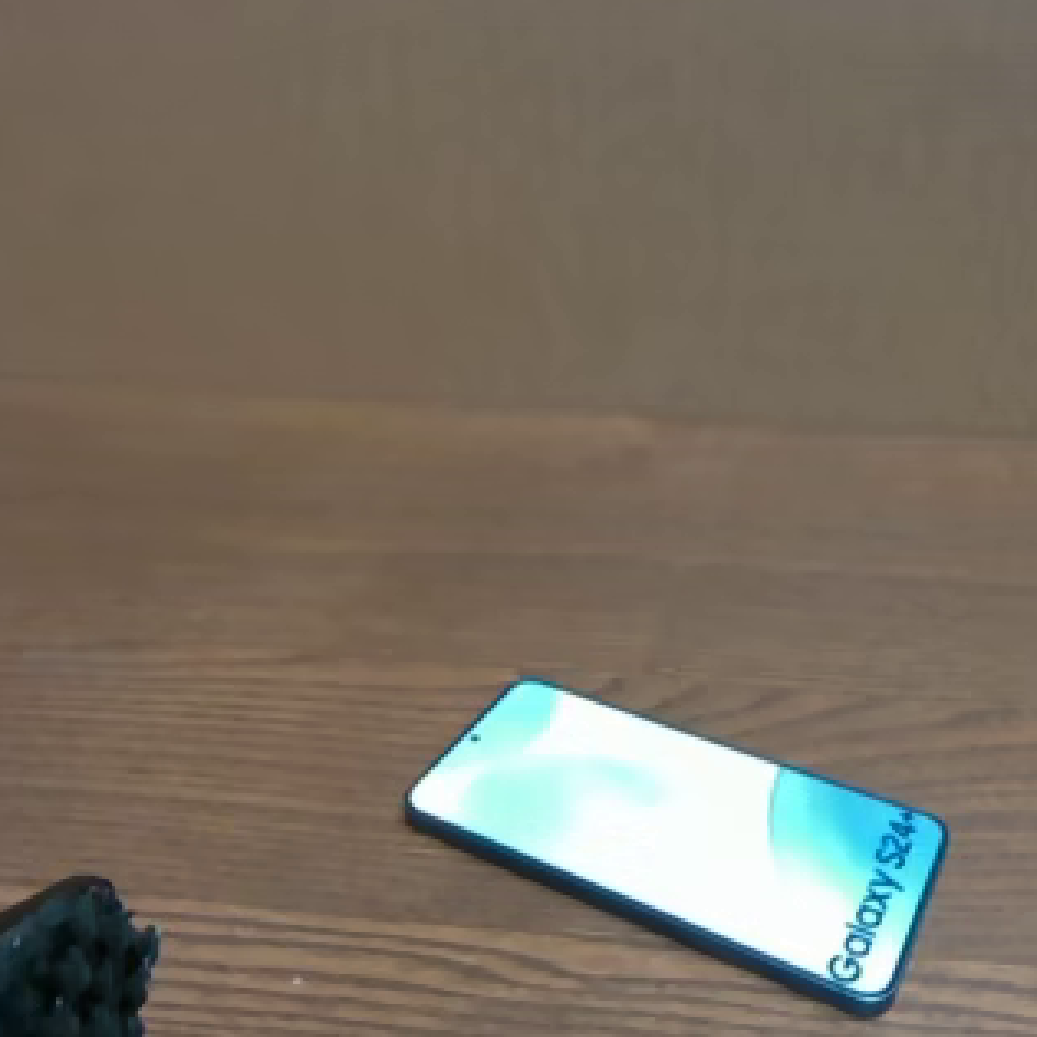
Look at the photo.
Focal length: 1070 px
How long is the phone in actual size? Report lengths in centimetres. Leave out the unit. 15.5
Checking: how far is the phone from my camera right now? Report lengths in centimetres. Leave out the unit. 31.3
